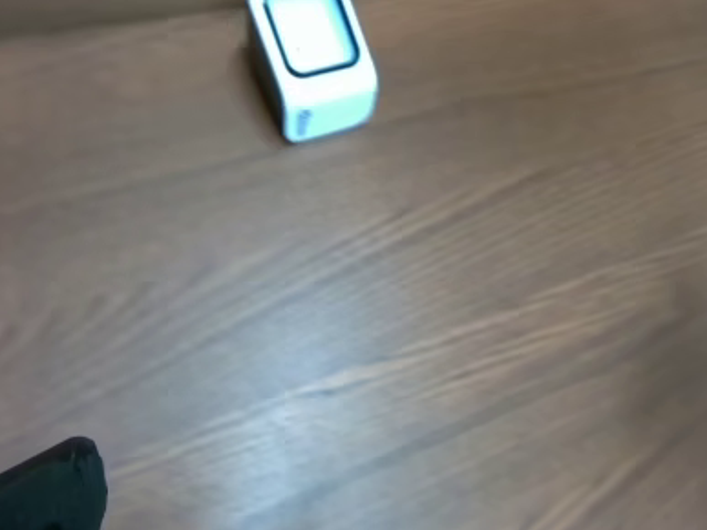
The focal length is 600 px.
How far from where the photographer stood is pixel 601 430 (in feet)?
1.65

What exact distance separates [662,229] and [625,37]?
264mm

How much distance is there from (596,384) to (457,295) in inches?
5.92

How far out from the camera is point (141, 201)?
0.50 metres

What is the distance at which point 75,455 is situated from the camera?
3.64 inches

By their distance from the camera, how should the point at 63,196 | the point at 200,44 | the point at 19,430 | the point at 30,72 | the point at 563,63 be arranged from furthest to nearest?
the point at 563,63 → the point at 200,44 → the point at 30,72 → the point at 63,196 → the point at 19,430

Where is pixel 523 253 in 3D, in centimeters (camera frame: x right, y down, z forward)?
(16.3, -1.1, 55.6)

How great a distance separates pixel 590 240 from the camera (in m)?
0.58

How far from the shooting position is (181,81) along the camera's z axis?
553 mm

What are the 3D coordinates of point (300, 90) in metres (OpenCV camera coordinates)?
(-0.043, -0.146, 0.501)

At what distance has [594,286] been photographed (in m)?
0.56

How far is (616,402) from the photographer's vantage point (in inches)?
20.34

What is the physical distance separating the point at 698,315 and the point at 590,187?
6.64 inches

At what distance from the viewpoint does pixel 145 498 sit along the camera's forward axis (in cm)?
42.2

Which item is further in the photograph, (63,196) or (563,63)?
(563,63)

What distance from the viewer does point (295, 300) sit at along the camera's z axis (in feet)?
1.63

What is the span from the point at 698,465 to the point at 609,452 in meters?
0.09

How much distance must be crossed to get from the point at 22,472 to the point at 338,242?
44.4 centimetres

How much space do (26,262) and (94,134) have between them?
4.81 inches

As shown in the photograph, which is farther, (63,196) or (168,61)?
(168,61)

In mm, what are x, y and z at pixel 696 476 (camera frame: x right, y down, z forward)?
(308, 189, 505)

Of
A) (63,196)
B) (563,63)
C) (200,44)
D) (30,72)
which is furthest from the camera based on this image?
(563,63)

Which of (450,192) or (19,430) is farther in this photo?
(450,192)
